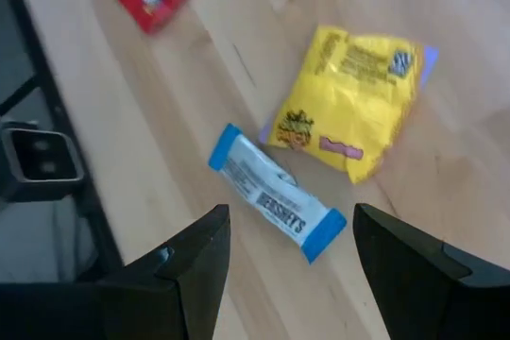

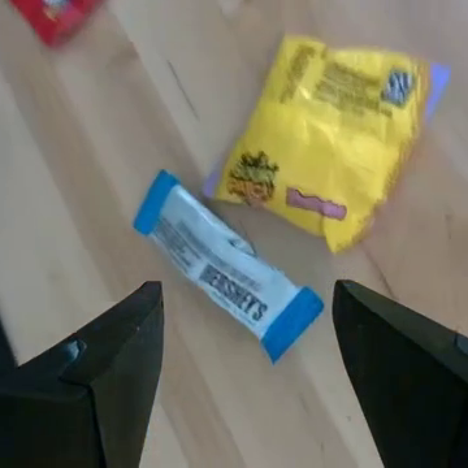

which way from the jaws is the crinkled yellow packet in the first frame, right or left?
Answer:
Right
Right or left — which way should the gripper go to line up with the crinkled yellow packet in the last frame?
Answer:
Right
